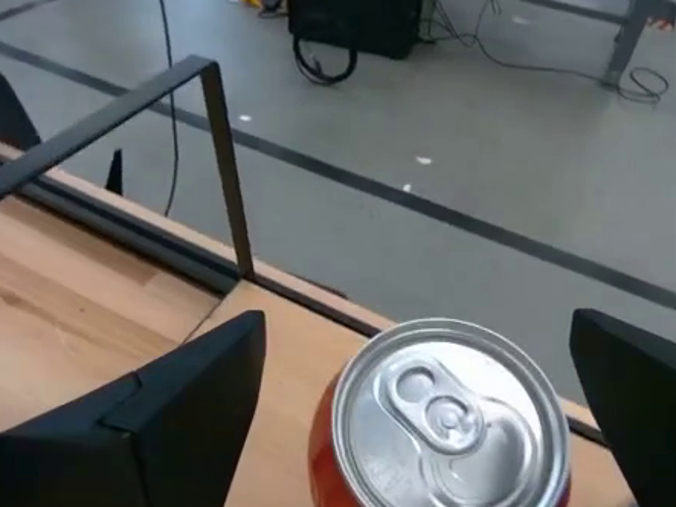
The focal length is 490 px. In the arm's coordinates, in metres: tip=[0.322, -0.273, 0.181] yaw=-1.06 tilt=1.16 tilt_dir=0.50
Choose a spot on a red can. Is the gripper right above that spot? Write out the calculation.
Red can: pixel (450, 422)
Where the gripper would land: (417, 370)
Offset right in the image ≈ 0.007 m
Offset up in the image ≈ -0.013 m
Image right, in the arm's axes = (cos(yaw), sin(yaw)) = (cos(-1.06), sin(-1.06)) = (0.489, -0.872)
Image up, in the arm's axes = (-sin(yaw), cos(yaw)) = (0.872, 0.489)
Move = offset right × image right + offset up × image up = 0.007 × (0.489, -0.872) + (-0.013) × (0.872, 0.489) = (-0.008, -0.012) m
New position = tip + move = (0.322, -0.273) + (-0.008, -0.012) = (0.314, -0.285) m
Distance to move = √((-0.008)² + (-0.012)²) = 0.014 m
Lined up (within 0.02 m)? 0.014 < 0.02, so yes
